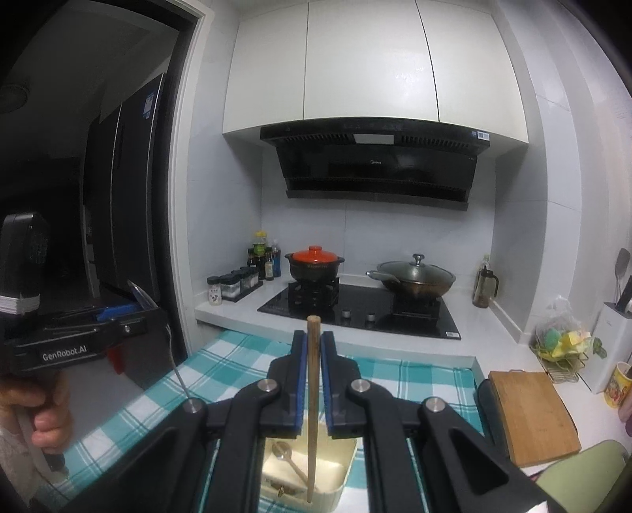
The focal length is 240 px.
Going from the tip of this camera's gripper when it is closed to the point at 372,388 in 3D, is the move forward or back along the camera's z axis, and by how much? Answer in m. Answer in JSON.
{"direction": "back", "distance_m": 0.054}

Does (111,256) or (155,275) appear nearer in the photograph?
(155,275)

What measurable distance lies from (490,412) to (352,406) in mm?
580

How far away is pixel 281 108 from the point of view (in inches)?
30.86

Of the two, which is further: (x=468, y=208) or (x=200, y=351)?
(x=468, y=208)

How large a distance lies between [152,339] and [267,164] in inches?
43.83

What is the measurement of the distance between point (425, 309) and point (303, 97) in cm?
93.6

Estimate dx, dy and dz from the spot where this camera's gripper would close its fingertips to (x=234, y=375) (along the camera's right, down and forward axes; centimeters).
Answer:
(-21.8, 25.1, 48.4)

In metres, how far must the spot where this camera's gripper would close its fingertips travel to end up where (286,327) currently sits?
0.68

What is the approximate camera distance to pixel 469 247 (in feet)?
3.37

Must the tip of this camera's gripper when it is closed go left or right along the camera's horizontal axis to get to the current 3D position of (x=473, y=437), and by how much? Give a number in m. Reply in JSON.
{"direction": "right", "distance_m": 0.046}

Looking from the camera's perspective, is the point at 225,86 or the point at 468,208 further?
the point at 468,208

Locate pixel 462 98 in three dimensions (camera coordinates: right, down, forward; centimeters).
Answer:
(53.4, -62.2, 56.8)

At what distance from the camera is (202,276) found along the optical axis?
3.034ft

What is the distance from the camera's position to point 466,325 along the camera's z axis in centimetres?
78.1

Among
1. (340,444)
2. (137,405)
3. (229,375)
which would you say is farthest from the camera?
(229,375)

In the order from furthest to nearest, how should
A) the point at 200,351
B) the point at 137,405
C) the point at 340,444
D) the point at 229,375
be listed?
the point at 200,351 → the point at 229,375 → the point at 137,405 → the point at 340,444

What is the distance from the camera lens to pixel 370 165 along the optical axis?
93.8 cm

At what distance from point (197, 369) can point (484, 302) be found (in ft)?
3.94

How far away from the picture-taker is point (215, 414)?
66 mm

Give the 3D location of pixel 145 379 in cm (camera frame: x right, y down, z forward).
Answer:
(-106.4, 67.8, 117.1)

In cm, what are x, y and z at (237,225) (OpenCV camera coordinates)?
(-36.1, -23.1, 112.7)

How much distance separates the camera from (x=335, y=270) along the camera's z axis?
3.279 ft

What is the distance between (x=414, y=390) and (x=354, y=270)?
777mm

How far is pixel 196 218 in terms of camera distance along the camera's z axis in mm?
854

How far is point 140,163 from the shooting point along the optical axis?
76.0 cm

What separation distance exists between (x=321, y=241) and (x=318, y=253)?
0.976ft
